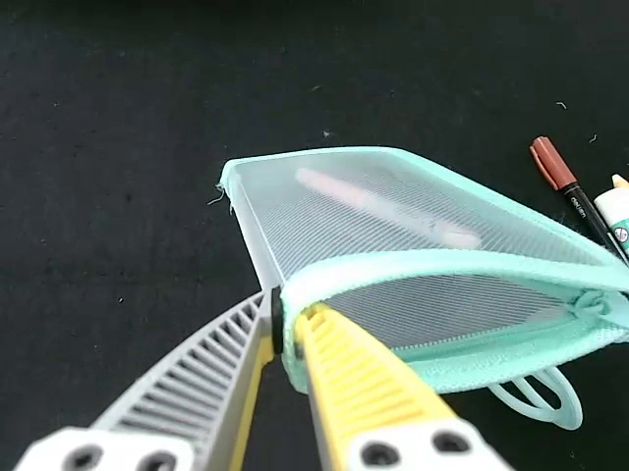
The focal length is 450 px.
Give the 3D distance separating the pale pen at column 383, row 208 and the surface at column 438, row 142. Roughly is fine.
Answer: 0.14 metres
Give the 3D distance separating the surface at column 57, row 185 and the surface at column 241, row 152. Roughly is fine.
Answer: 0.13 metres
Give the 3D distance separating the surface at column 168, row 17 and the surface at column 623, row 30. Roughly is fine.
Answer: 0.36 metres
